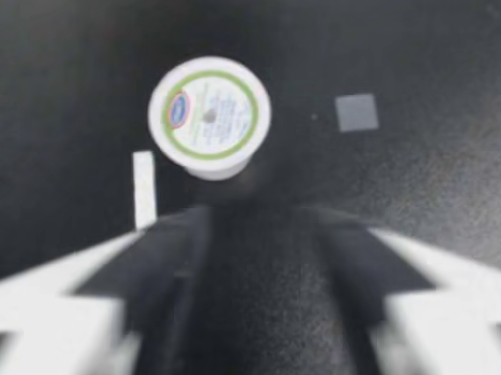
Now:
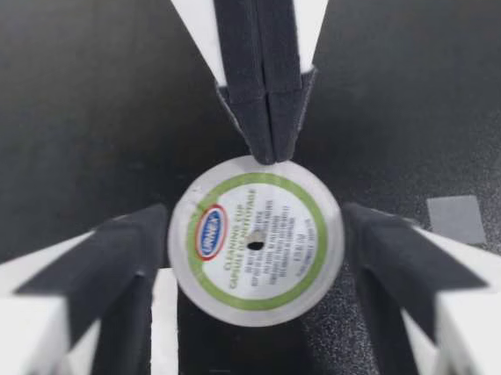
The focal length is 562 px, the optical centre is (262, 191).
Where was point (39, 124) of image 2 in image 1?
[50, 46]
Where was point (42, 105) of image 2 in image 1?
[51, 32]
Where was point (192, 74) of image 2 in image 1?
[164, 6]
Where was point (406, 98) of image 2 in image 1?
[326, 21]
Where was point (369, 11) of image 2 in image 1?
out of view
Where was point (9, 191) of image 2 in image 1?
[31, 97]
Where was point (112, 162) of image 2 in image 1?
[106, 74]
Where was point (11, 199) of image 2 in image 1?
[34, 102]
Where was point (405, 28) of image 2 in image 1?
out of view
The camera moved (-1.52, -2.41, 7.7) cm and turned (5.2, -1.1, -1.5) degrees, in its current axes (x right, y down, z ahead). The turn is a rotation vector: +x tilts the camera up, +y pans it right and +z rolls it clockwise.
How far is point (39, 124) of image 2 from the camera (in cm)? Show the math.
Match in image 1: (50, 46)
Lens distortion: small
Corrected for the turn = (50, 46) rotated by (-5.2, 1.1, 1.5) degrees = (69, 95)
Shift in x = 69 - 39 = 30 px
Pixels from centre = 69 - 262 = -193 px
Depth = (focal length * move right - pixels from centre * move ahead) / shift = (562 * (-1.52) - (-193) * 7.7) / 30 = (-854.24 - (-1486.1)) / 30 = 631.86 / 30 = 21.1 cm
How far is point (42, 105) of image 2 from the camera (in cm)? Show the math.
Match in image 1: (51, 32)
Lens distortion: small
Corrected for the turn = (51, 32) rotated by (-5.2, 1.1, 1.5) degrees = (71, 82)
Shift in x = 71 - 42 = 29 px
Pixels from centre = 71 - 262 = -191 px
Depth = (focal length * move right - pixels from centre * move ahead) / shift = (562 * (-1.52) - (-191) * 7.7) / 29 = (-854.24 - (-1470.7)) / 29 = 616.46 / 29 = 21.3 cm
